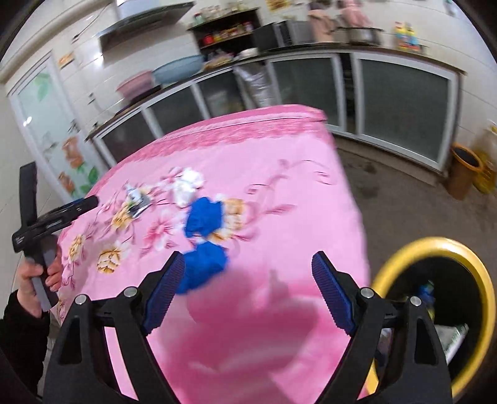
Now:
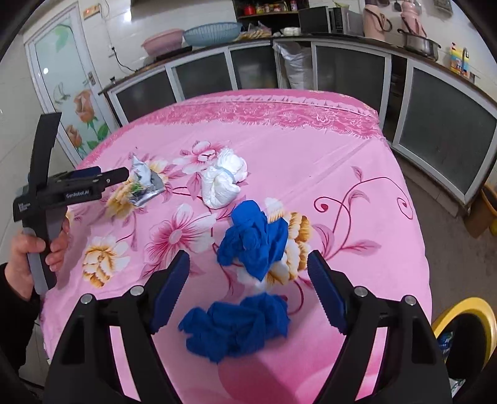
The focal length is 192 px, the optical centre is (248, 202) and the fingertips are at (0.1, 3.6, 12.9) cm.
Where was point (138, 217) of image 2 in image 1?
[135, 224]
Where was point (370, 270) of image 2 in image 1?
[287, 223]
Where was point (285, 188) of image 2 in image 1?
[229, 185]
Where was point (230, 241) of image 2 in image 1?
[189, 220]
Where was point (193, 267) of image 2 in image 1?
[172, 243]
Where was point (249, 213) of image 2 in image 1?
[200, 202]
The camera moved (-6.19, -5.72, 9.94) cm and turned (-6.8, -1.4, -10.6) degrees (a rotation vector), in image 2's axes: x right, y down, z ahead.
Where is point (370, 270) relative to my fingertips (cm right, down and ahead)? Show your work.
Same point in image 1: (287, 223)
Lens distortion: too large to triangulate
Depth ≈ 14.6 cm
Right of the camera ≈ 11.5 cm
Down from the camera ≈ 6.4 cm
Offset = (right, down, depth) - fingertips = (11.5, 6.4, 14.6) - (0.1, 3.6, 12.9) = (11.4, 2.8, 1.7) cm
Would the fingertips close on that exact spot? no
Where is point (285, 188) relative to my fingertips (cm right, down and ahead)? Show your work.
Same point in image 1: (229, 185)
Lens distortion: small
Without the rotation = (229, 185) rotated by (6.8, 1.4, 10.6) degrees = (239, 159)
Disparity in x = 239 - 285 = -46 px
Pixels from centre = 239 - 248 = -9 px
Depth = (focal length * move right - pixels from centre * move ahead) / disparity = (192 * (-6.19) - (-9) * 9.94) / (-46) = (-1188.48 - (-89.46)) / (-46) = -1099.02 / (-46) = 23.9 cm
Right of the camera = (x - centre x) * depth / focal length = (285 - 248) * 23.9 / 192 = 4.6 cm
Down from the camera = (y - centre y) * depth / focal length = (188 - 202) * 23.9 / 192 = -1.7 cm
Offset = (right, down, depth) - fingertips = (4.6, -1.7, 23.9) - (0.1, 3.6, 12.9) = (4.5, -5.3, 11.0) cm
Would the fingertips close on that exact spot? no
